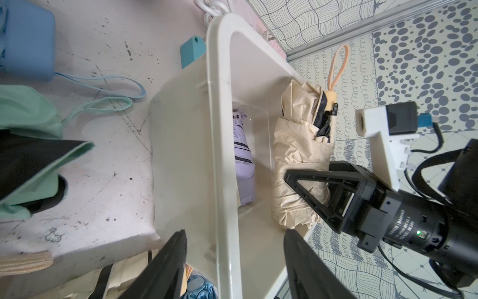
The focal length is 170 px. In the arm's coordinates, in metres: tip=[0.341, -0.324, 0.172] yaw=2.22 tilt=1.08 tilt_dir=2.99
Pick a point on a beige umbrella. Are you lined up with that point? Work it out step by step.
Beige umbrella: at (297, 144)
Spot straight below the gripper: (220, 236)
Error right in the image ≈ 0.130 m
Error up in the image ≈ 0.072 m
Image right, in the arm's axes = (cos(yaw), sin(yaw)) = (cos(2.22), sin(2.22)) = (-0.605, 0.797)
Image up, in the arm's axes = (-sin(yaw), cos(yaw)) = (-0.797, -0.605)
Move = error right × image right + error up × image up = 0.130 × (-0.605, 0.797) + 0.072 × (-0.797, -0.605) = (-0.136, 0.060) m
Goal = tip + move = (0.341, -0.324) + (-0.136, 0.060) = (0.205, -0.264) m
Distance to move = √((-0.136)² + 0.060²) = 0.149 m
Lined up (within 0.02 m)? 0.149 ≥ 0.02, so no
